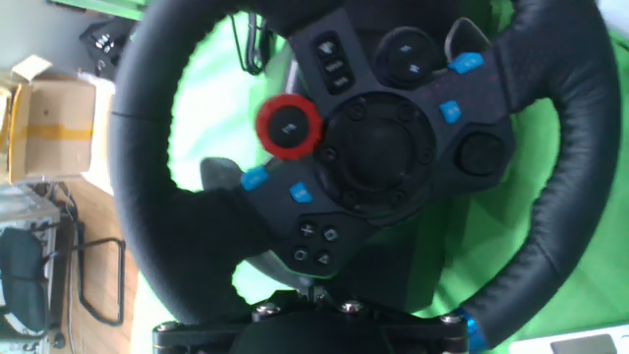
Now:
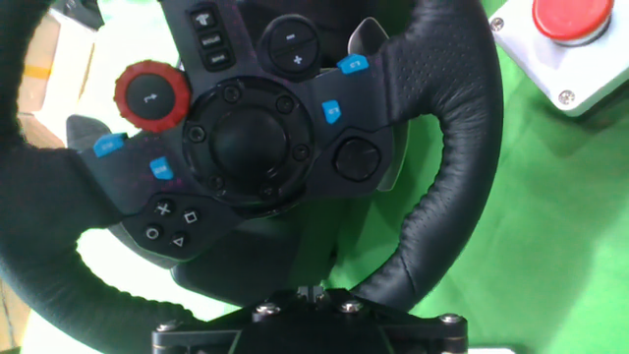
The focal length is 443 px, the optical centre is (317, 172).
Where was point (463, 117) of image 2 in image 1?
[582, 95]
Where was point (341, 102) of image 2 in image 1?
[459, 101]
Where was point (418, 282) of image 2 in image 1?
[560, 265]
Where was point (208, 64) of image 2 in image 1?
[333, 88]
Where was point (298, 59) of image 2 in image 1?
[415, 68]
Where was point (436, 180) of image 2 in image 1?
[559, 162]
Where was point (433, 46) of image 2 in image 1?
[545, 32]
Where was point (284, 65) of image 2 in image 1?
[402, 76]
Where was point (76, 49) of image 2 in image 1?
hidden
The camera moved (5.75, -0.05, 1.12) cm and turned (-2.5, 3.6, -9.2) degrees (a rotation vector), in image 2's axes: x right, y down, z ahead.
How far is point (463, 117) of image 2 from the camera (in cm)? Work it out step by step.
Match in image 1: (582, 95)
Lens distortion: small
With the camera's turn undone = (582, 95) rotated by (2.5, -3.6, 9.2) degrees = (557, 118)
Parallax in x = 557 - 463 = 94 px
Pixels from centre = 557 - 317 = 240 px
Depth = (focal length * move right - pixels from centre * move ahead) / parallax = (443 * 5.75 - 240 * 1.12) / 94 = (2547.25 - 268.8) / 94 = 2278.45 / 94 = 24.2 cm
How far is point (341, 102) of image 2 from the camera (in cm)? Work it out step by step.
Match in image 1: (459, 101)
Lens distortion: small
With the camera's turn undone = (459, 101) rotated by (2.5, -3.6, 9.2) degrees = (441, 104)
Parallax in x = 441 - 341 = 100 px
Pixels from centre = 441 - 317 = 124 px
Depth = (focal length * move right - pixels from centre * move ahead) / parallax = (443 * 5.75 - 124 * 1.12) / 100 = (2547.25 - 138.88) / 100 = 2408.37 / 100 = 24.1 cm
